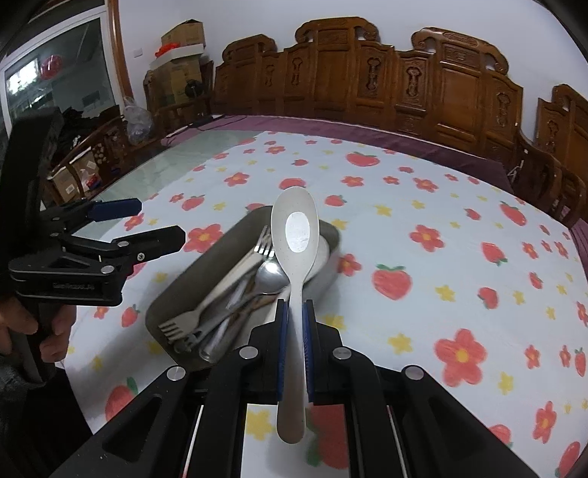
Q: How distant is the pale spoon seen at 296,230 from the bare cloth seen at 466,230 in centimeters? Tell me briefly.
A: Looks like 32.6 cm.
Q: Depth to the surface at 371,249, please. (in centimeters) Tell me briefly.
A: Approximately 30.2 cm.
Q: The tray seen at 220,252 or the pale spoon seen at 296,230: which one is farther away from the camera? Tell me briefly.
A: The tray, it's more distant.
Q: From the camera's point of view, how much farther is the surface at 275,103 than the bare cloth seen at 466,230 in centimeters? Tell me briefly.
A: Something like 106.3 cm.
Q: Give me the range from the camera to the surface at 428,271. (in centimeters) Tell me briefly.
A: About 26.5 cm.
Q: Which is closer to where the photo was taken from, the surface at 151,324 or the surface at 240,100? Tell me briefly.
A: It looks like the surface at 151,324 is nearer.
